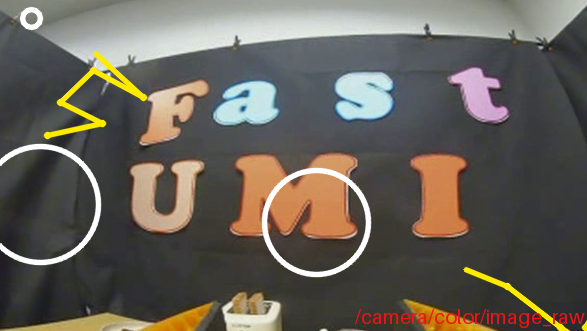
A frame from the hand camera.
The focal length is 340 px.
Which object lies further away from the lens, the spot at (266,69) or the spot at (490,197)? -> The spot at (266,69).
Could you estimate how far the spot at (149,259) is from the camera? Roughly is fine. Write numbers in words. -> One hundred ten centimetres.
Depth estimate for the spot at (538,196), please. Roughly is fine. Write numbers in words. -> Ninety centimetres.
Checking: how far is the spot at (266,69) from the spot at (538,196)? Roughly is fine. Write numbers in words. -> One hundred ten centimetres.
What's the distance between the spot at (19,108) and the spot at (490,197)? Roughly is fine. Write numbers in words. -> One hundred sixty-one centimetres.
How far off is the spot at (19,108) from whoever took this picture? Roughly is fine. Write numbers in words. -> Eighty-eight centimetres.
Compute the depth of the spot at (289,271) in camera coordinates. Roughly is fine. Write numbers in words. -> Ninety-nine centimetres.
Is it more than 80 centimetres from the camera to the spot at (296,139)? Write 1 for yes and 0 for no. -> 1
